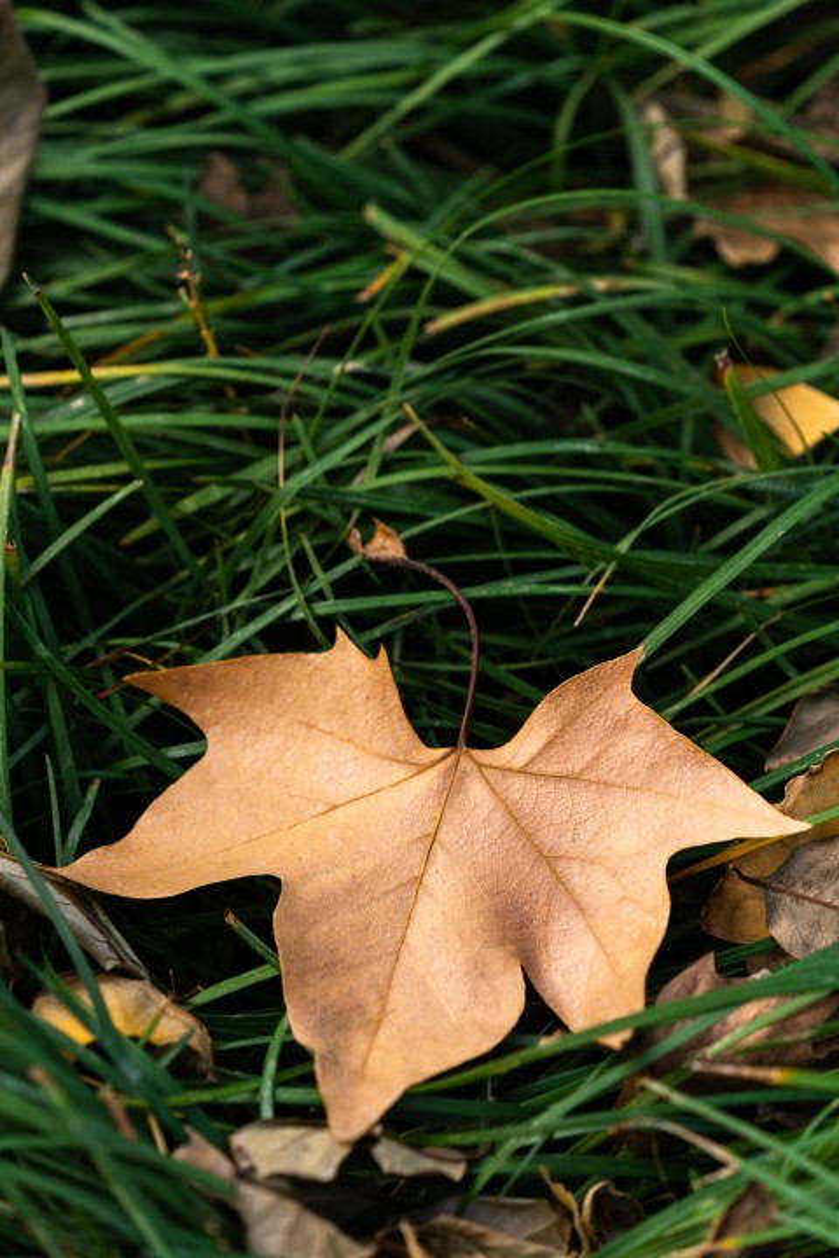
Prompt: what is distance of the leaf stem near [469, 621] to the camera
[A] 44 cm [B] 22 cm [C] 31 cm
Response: A

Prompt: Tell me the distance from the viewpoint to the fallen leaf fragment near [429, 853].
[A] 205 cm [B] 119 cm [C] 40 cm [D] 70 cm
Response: C

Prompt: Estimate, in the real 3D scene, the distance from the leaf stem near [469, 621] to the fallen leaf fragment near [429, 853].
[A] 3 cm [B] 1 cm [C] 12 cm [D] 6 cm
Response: D

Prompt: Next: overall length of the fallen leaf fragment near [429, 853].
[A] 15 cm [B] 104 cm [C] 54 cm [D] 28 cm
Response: A

